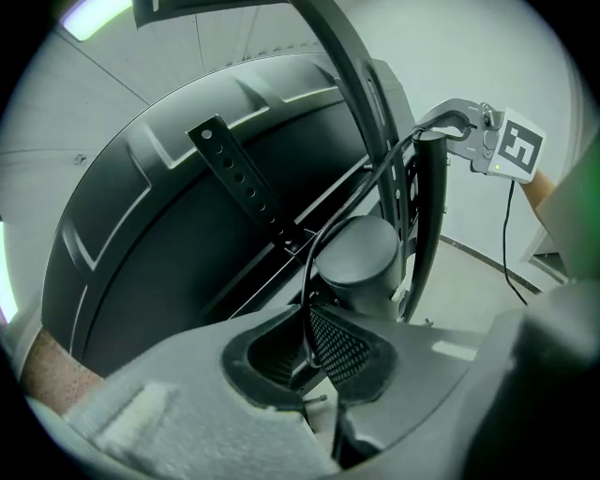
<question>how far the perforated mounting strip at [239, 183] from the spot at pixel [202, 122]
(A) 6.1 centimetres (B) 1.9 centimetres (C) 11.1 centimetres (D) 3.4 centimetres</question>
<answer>A</answer>
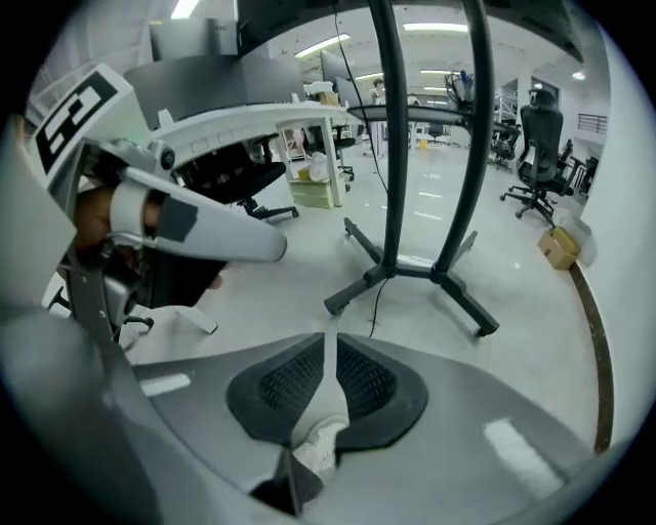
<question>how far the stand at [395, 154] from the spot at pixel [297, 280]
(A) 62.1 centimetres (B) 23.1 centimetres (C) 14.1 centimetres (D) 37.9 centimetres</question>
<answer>A</answer>
